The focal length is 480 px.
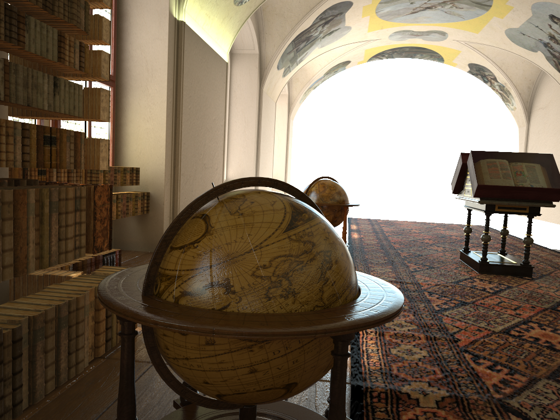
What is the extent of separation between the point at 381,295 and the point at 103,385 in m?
2.16

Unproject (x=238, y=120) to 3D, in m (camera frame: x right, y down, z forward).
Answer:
(-1.37, -3.24, 15.86)

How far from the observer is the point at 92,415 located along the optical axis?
2829 mm

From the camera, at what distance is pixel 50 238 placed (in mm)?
3519

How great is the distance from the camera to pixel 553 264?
8.89 m

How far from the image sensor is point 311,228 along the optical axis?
1.86 meters

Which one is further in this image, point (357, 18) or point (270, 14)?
point (357, 18)

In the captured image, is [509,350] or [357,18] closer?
[509,350]

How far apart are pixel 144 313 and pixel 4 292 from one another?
3541 millimetres

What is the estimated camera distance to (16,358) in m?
2.67

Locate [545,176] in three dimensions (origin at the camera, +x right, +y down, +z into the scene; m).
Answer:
(4.02, -0.66, 7.34)

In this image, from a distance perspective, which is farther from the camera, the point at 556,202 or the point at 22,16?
the point at 556,202

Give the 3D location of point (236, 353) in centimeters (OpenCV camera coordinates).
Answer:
(-15, 46, 169)

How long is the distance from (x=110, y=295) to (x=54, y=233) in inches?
81.0

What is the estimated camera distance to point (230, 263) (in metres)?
1.70

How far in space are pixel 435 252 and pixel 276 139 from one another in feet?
49.1

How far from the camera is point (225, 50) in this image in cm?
1119

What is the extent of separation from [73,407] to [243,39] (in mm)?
14021

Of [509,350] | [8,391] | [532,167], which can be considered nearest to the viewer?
[8,391]

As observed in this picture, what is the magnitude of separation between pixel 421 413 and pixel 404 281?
387cm

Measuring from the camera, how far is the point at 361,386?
129 inches

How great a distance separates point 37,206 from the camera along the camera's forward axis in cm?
337

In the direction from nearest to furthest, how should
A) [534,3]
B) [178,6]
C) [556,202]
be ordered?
[178,6]
[534,3]
[556,202]
